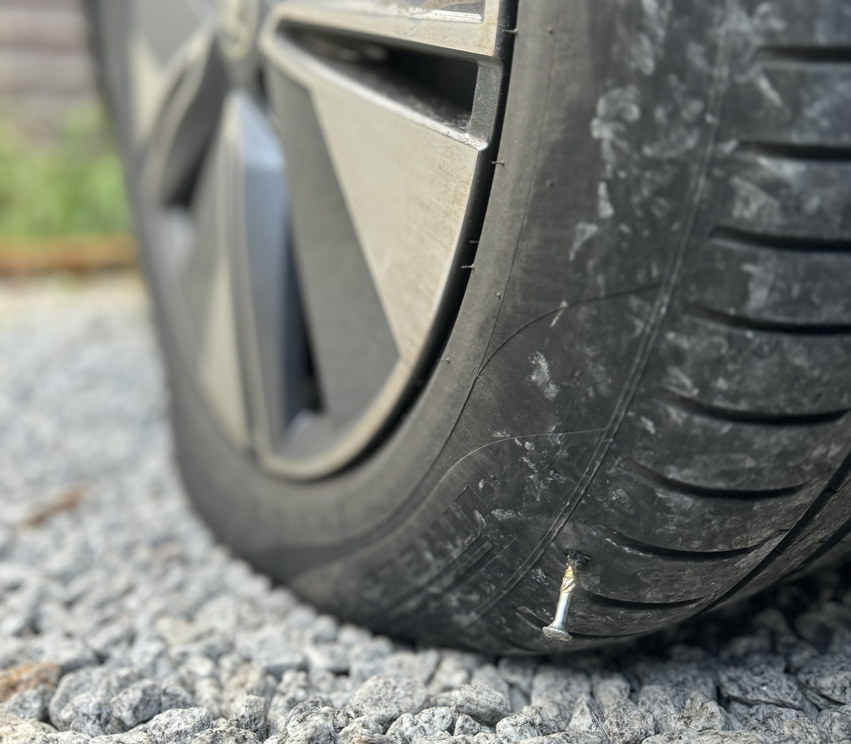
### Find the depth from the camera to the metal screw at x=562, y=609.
0.422 m

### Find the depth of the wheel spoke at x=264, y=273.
0.604 m

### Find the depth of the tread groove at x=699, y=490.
0.387 m

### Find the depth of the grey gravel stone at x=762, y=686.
0.447 m

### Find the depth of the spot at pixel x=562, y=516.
0.411 m

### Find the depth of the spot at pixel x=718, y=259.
0.359 m

